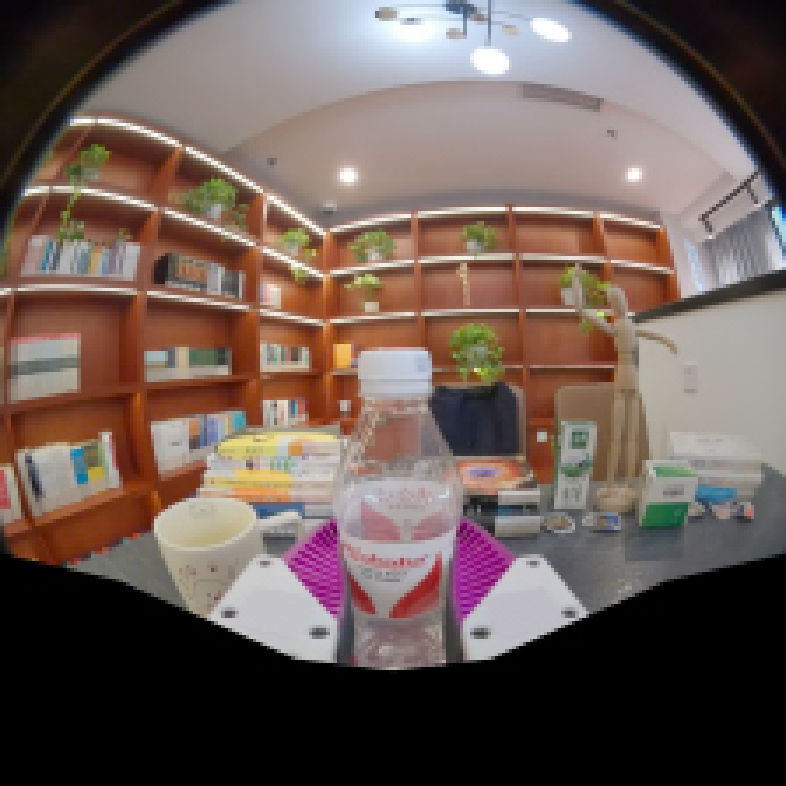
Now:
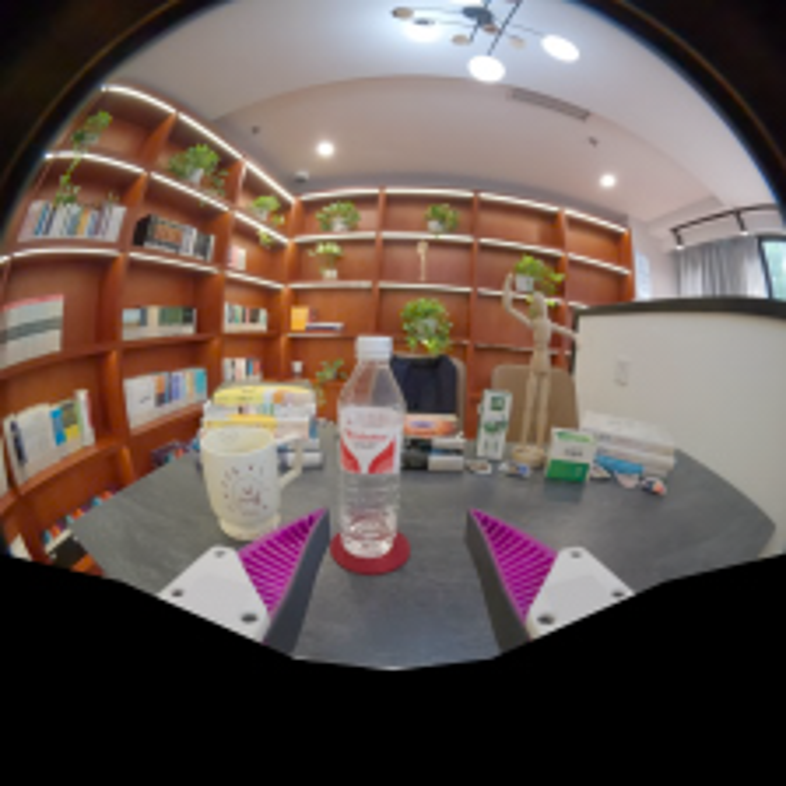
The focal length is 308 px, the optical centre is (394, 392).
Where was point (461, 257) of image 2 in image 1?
[504, 277]
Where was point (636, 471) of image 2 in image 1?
[729, 498]
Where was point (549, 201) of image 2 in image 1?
[582, 207]
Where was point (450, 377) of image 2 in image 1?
[510, 406]
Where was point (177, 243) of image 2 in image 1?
[202, 282]
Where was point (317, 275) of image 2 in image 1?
[358, 309]
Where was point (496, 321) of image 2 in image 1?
[548, 340]
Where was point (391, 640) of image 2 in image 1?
out of view
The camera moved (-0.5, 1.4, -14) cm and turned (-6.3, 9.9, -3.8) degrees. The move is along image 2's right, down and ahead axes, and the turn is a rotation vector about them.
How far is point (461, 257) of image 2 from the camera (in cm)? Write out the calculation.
In image 1: (504, 277)
Lens distortion: too large to triangulate
Depth ~ 235.3 cm
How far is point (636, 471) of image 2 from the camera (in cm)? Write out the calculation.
In image 1: (729, 498)
Lens distortion: too large to triangulate
Depth ~ 44.0 cm
